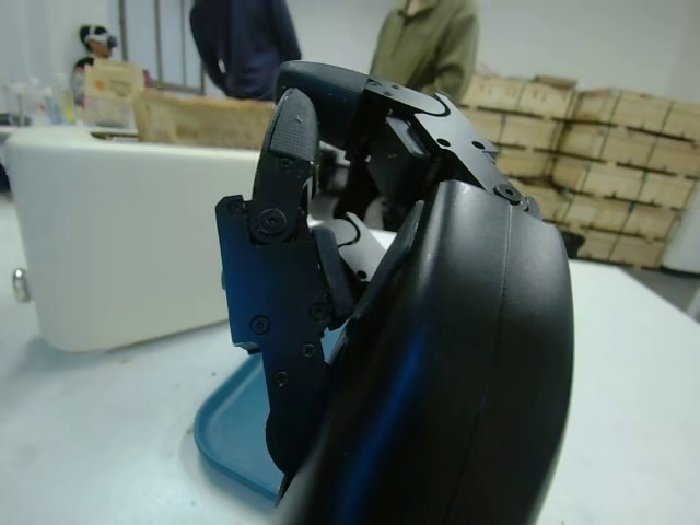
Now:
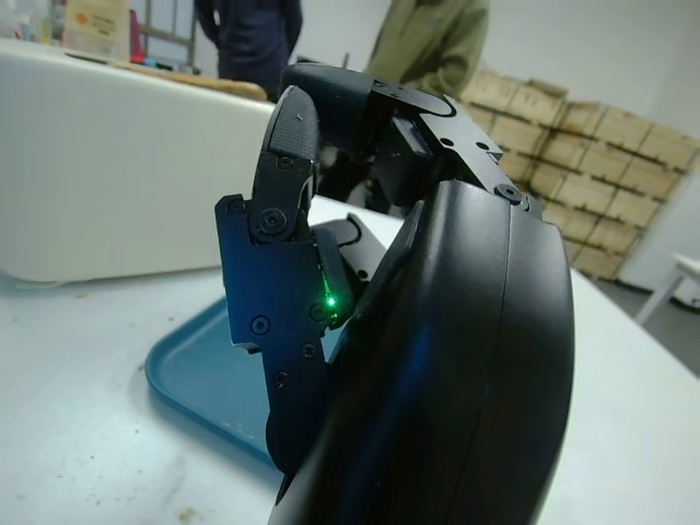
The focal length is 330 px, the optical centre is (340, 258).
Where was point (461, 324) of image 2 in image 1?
on the gripper
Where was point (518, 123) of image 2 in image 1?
[530, 119]
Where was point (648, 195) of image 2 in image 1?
[680, 174]
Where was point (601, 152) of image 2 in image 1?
[622, 137]
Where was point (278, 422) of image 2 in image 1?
on the gripper
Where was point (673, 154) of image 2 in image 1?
[698, 129]
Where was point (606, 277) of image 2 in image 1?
[649, 265]
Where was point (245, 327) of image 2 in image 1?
on the gripper
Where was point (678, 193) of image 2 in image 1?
out of view
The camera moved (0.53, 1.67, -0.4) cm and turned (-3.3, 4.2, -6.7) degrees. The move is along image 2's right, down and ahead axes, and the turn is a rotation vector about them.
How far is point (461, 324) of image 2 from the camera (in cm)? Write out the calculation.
Match in image 1: it moves with the camera, so can't triangulate
Depth ≈ 6.0 cm
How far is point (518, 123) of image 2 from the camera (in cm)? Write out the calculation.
Match in image 1: (530, 119)
Lens distortion: small
With the camera's turn undone = (530, 119) rotated by (3.3, -4.2, 6.7) degrees = (519, 124)
Parallax in x = 519 − 518 = 1 px, too small to triangulate
Depth ≈ 260.7 cm
